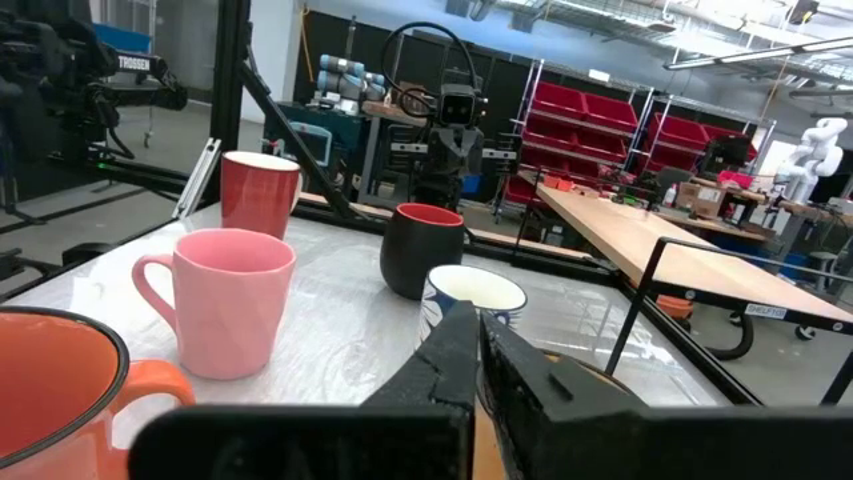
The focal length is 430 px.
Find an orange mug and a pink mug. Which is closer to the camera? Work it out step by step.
Orange mug: at (72, 379), depth: about 21.0 cm
Pink mug: at (249, 255), depth: about 37.6 cm
Depths: 21.0 < 37.6
Closer to the camera: orange mug
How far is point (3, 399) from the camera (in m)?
0.210
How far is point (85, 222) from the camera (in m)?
2.530
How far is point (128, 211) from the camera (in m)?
2.825
